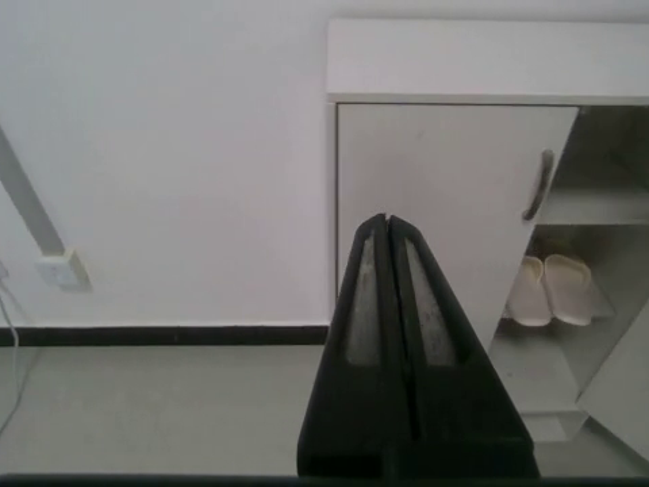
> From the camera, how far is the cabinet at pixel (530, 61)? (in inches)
about 18.8 in
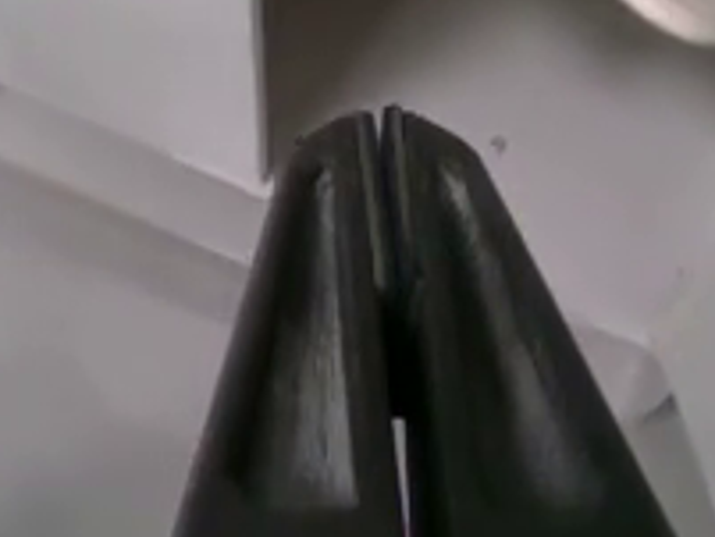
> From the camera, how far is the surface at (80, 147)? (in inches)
about 33.2 in
